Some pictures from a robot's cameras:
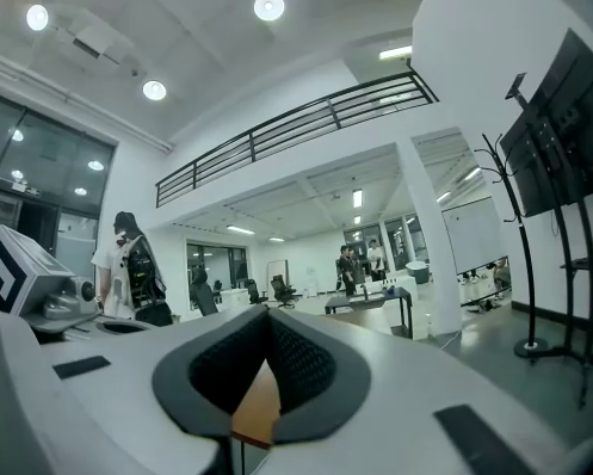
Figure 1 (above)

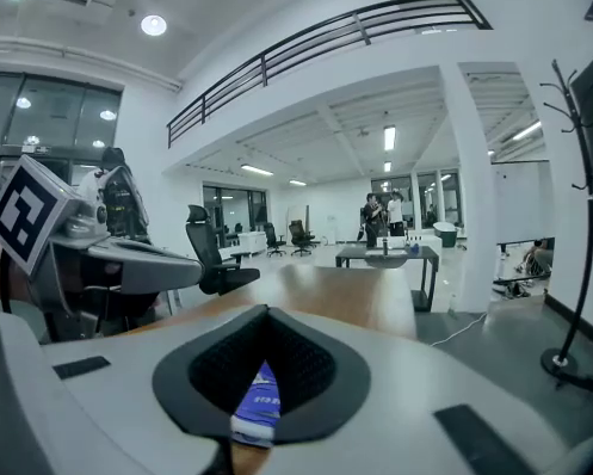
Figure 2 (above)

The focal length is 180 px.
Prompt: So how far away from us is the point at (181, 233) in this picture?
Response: Approximately 411cm.

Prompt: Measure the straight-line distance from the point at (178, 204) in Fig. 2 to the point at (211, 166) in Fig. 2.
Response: It comes to 140cm.

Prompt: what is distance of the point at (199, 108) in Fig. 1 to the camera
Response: Estimated at 335cm.

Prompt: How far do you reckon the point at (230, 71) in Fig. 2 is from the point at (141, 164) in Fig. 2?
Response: I'd say 283cm.

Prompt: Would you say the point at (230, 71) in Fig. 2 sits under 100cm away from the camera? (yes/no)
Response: No.

